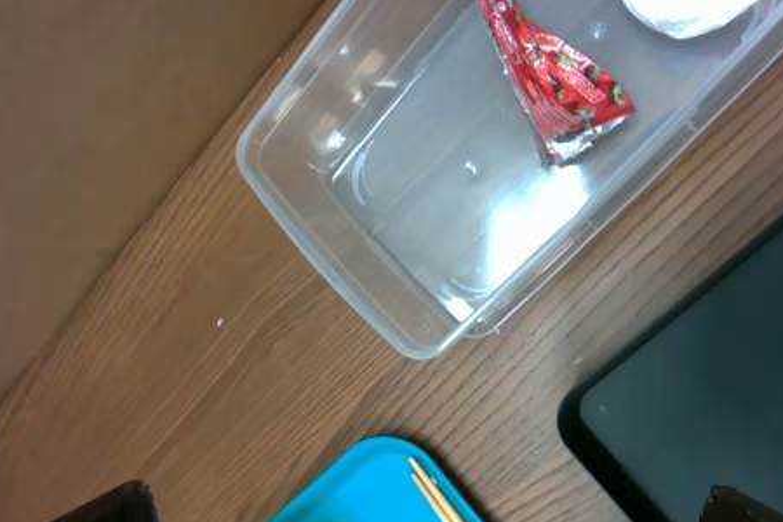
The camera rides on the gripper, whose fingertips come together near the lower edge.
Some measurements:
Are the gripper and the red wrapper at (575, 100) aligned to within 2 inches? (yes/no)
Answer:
No.
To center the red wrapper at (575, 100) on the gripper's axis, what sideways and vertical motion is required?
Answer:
Right: 3.8 inches / up: 1.7 inches.
